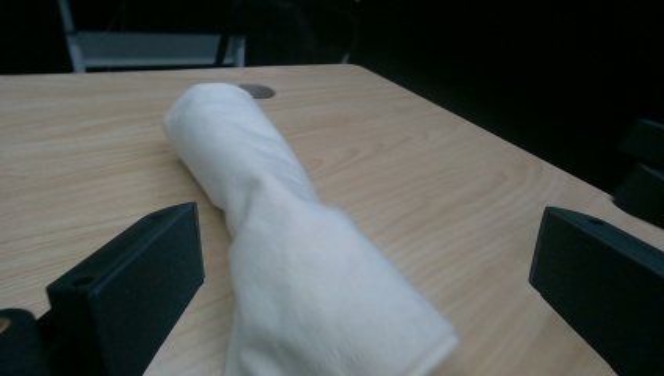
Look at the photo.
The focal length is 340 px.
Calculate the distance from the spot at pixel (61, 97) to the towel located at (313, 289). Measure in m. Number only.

0.336

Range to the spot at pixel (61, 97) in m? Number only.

0.324

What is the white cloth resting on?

The white cloth is resting on a wooden-looking tabletop.

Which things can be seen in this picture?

A white cloth, a table, dark gripper fingers

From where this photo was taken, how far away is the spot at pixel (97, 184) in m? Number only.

0.236

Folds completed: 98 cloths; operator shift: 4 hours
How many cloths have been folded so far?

So far, 98 cloths have been folded.

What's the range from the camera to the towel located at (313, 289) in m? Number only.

0.143

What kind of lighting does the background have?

Dark and dim

